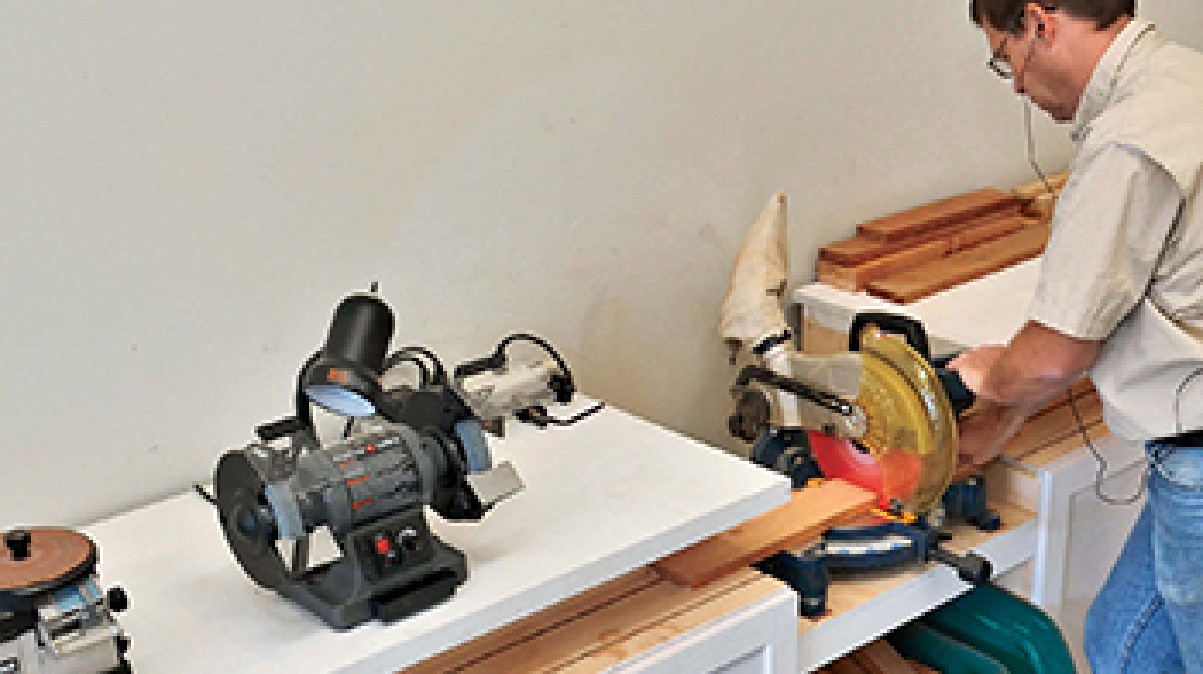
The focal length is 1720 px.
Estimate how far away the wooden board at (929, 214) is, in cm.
336.3
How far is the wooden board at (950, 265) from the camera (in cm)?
327.9
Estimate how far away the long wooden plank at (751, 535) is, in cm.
257.0
